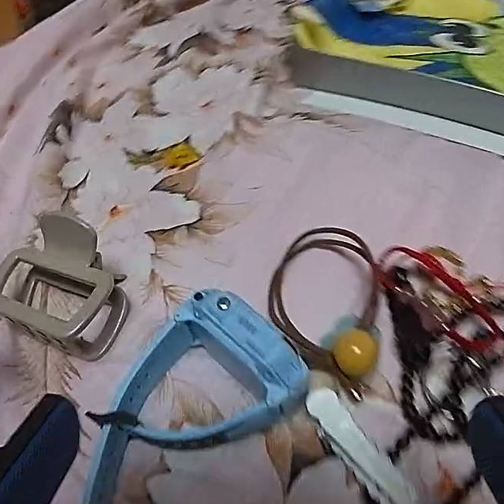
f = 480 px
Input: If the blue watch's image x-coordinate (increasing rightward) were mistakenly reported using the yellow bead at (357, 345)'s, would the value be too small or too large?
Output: Too large.
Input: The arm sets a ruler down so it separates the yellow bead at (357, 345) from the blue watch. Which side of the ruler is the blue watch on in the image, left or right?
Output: Left.
